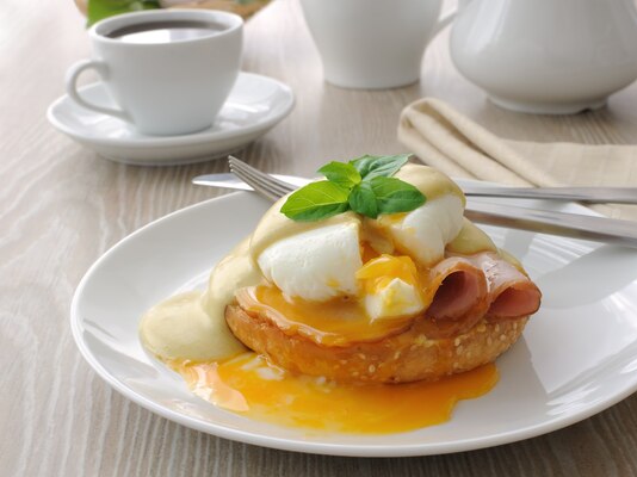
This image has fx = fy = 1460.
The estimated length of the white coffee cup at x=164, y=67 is 98 millimeters.
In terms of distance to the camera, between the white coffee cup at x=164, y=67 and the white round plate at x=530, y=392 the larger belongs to the white coffee cup.
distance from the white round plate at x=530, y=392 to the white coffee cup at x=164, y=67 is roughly 352 millimeters
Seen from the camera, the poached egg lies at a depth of 548 millimeters.
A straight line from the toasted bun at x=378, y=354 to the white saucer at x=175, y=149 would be 298 millimeters long.
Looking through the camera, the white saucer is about 796 millimeters away.
